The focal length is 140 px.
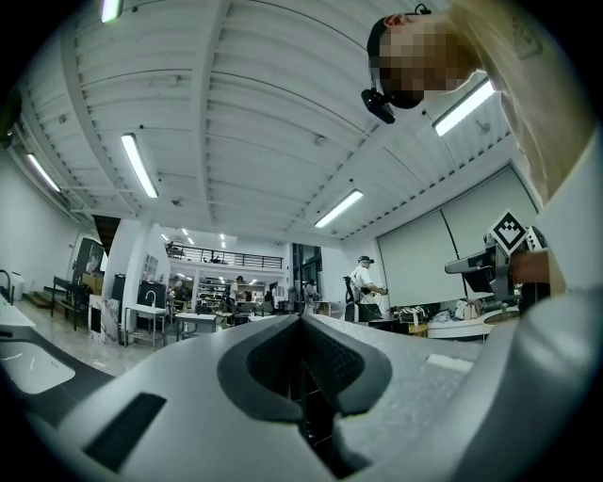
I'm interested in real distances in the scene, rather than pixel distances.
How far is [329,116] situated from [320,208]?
1834mm

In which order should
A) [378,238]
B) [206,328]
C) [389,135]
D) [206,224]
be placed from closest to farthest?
1. [389,135]
2. [206,328]
3. [206,224]
4. [378,238]

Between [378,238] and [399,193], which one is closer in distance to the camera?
[399,193]

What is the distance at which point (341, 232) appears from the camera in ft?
13.449

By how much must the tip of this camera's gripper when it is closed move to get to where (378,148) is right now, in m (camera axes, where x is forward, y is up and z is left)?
(1.349, 1.236, -0.953)

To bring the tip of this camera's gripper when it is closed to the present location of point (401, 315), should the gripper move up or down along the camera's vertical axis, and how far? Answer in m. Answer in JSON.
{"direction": "down", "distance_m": 1.434}

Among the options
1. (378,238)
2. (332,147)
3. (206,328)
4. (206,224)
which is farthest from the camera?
(378,238)

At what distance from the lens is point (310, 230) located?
3.808 meters

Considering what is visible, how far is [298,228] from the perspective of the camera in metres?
3.652

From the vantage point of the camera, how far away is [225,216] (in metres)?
3.025

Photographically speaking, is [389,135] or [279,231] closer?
[389,135]

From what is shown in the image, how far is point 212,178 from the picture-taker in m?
1.967

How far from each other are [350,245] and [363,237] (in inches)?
21.37

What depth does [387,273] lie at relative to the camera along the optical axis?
3330 mm

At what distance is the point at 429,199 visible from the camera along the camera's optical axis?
231.0cm

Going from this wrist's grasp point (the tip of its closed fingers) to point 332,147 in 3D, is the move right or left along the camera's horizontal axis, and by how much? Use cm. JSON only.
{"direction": "right", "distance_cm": 39.8}

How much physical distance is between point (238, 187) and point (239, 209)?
65.2 cm

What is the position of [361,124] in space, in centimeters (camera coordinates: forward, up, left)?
(132.7, 140.3, -71.1)

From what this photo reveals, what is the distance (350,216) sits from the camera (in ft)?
10.810

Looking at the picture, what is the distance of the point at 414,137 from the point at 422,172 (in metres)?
0.836

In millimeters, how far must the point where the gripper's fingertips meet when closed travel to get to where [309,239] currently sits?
3984

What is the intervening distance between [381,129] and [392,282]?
3.320 meters

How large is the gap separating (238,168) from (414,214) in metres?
3.543

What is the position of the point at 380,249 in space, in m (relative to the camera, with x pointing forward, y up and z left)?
(3.594, -0.201, -2.151)

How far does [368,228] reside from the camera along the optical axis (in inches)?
146.66

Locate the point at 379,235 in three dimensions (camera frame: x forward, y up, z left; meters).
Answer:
(3.487, 0.180, -2.058)
